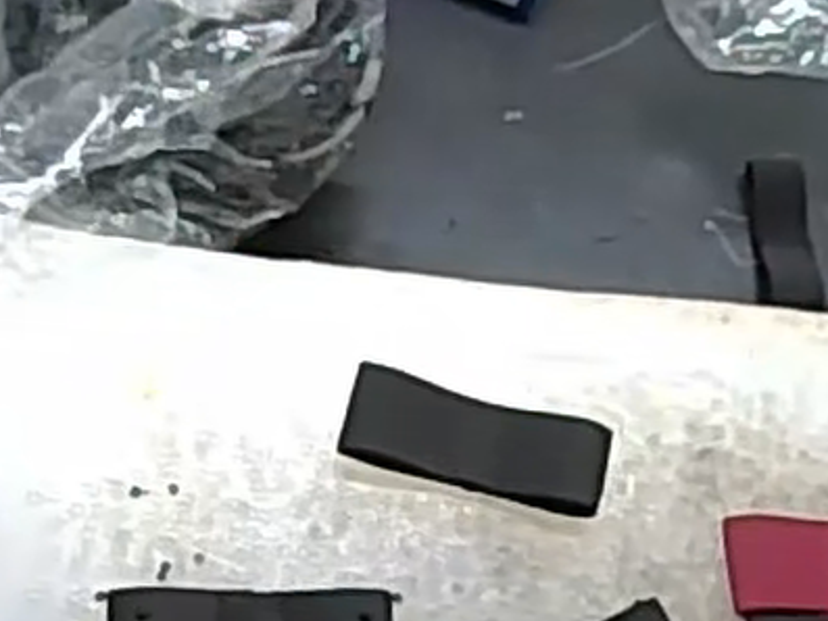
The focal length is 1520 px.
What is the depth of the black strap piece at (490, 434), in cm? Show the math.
Opposite edges: (345, 408), (606, 477)
True span ≈ 6.9 cm
Span in the image = √((606 - 345)² + (477 - 408)²) = 270 px
Distance = focal length × true span / span in the image = 1520 × 6.9 / 270 = 38.8 cm
